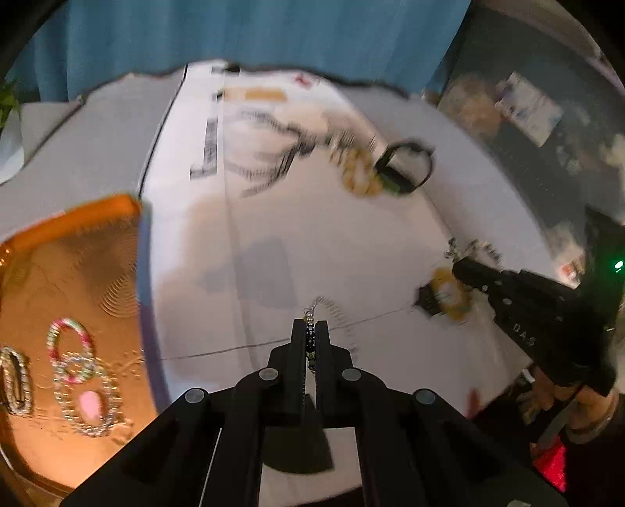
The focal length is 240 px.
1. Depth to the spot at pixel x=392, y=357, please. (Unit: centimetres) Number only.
16.1
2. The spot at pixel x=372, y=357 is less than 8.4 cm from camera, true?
nope
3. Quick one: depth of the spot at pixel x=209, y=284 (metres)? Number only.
0.158
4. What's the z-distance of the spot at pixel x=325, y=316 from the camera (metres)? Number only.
0.166
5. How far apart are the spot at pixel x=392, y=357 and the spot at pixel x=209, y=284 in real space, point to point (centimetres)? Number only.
14.3
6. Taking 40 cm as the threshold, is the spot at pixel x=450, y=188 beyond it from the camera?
nope
